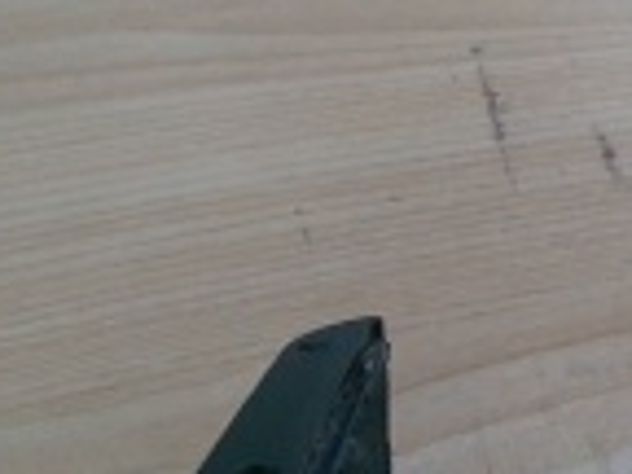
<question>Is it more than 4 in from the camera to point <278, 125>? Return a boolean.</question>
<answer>True</answer>
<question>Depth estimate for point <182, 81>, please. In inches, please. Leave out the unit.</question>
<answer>8.8</answer>
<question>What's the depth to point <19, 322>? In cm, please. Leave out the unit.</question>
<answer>19.0</answer>
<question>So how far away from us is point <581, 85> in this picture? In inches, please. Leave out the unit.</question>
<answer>8.2</answer>
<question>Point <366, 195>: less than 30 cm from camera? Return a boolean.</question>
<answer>True</answer>
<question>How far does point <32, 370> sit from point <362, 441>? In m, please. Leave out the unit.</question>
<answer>0.109</answer>
